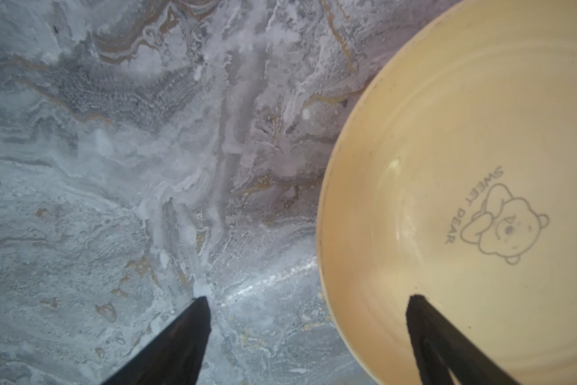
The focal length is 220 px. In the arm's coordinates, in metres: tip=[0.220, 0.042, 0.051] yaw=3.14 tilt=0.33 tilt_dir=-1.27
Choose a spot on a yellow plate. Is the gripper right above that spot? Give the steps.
Yellow plate: pixel (472, 202)
Spot straight below the gripper: (311, 260)
Error right in the image ≈ 0.085 m
Error up in the image ≈ 0.035 m
Image right, in the arm's axes = (cos(yaw), sin(yaw)) = (cos(3.14), sin(3.14)) = (-1.000, 0.002)
Image up, in the arm's axes = (-sin(yaw), cos(yaw)) = (-0.002, -1.000)
Move = error right × image right + error up × image up = 0.085 × (-1.000, 0.002) + 0.035 × (-0.002, -1.000) = (-0.085, -0.035) m
Target = tip + move = (0.220, 0.042) + (-0.085, -0.035) = (0.135, 0.007) m
Distance to move = √((-0.085)² + (-0.035)²) = 0.092 m
Lined up (within 0.02 m)? 0.092 ≥ 0.02, so no
